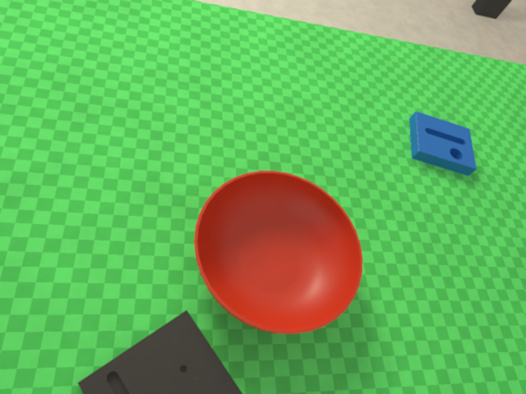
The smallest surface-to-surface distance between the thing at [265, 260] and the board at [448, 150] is 20.0 centimeters.
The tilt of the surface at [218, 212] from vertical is 36 deg.
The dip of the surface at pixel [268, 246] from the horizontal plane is 0 deg.
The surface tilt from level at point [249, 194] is 52 deg.
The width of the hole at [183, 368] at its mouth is 0.6 centimeters.
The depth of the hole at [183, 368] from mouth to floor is 0.3 centimeters.
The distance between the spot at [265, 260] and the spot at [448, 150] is 33.4 centimeters.
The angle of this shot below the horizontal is 56 deg.
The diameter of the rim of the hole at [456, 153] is 2.1 centimeters.
